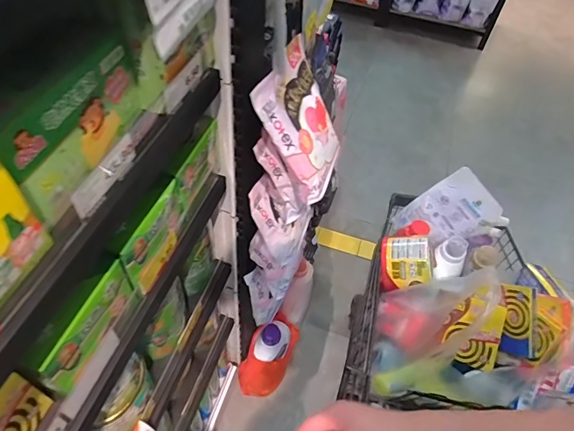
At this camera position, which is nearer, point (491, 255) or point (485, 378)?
point (485, 378)

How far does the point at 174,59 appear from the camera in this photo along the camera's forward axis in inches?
18.56

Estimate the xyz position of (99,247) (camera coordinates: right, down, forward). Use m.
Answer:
(-0.211, 0.035, 0.469)

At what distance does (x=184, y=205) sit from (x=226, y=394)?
1025 mm

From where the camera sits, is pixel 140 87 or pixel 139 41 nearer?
pixel 139 41

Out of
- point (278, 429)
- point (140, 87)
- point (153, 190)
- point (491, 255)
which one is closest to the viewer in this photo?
point (140, 87)

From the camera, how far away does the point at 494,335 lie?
82.5cm

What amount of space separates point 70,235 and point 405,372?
66.4 cm

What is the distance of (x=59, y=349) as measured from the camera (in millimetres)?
404

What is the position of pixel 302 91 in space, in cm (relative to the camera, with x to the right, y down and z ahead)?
(2.5, -20.5, 69.2)

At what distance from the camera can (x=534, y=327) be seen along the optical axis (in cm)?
80.2

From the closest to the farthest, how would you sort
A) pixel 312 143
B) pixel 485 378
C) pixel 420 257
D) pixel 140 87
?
pixel 140 87 → pixel 312 143 → pixel 485 378 → pixel 420 257

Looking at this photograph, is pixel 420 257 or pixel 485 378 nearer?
pixel 485 378

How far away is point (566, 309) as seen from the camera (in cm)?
79.9

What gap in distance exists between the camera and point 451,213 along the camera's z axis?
1.141 m

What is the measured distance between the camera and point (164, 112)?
0.478m

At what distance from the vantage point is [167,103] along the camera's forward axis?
0.471 metres

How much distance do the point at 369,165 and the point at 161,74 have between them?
190.5 centimetres

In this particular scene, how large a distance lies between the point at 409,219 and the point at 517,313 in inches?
16.79

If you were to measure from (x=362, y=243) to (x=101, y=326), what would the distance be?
5.295 feet

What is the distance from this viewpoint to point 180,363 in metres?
0.785

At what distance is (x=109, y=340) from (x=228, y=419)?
103.9 cm

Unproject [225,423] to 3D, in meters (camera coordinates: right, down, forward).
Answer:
(-0.203, 0.685, 1.374)
